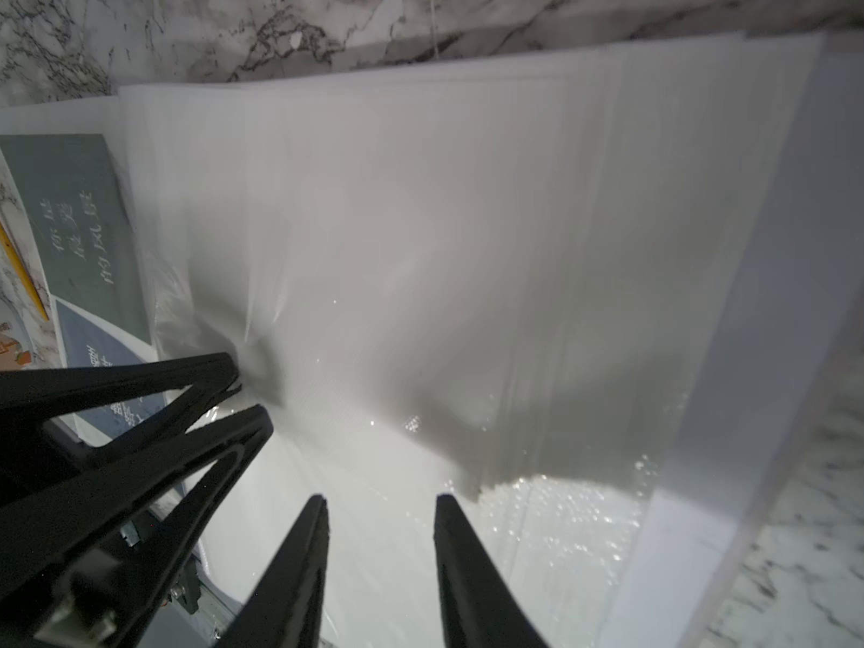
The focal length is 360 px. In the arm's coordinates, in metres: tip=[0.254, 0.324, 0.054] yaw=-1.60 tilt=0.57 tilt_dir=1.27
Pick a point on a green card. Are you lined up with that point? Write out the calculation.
Green card: pixel (63, 174)
Spot straight below the gripper: (438, 446)
Gap right in the picture ≈ -0.225 m
Gap up in the picture ≈ 0.083 m
Picture right, in the arm's axes = (cos(yaw), sin(yaw)) = (cos(-1.60), sin(-1.60)) = (-0.029, -1.000)
Picture up, in the arm's axes = (-sin(yaw), cos(yaw)) = (1.000, -0.029)
Move = gap right × picture right + gap up × picture up = -0.225 × (-0.029, -1.000) + 0.083 × (1.000, -0.029) = (0.090, 0.223) m
Target = tip + move = (0.254, 0.324) + (0.090, 0.223) = (0.344, 0.547) m
Length of the move = √(0.090² + 0.223²) = 0.240 m
Lined up (within 0.02 m)? 0.240 ≥ 0.02, so no
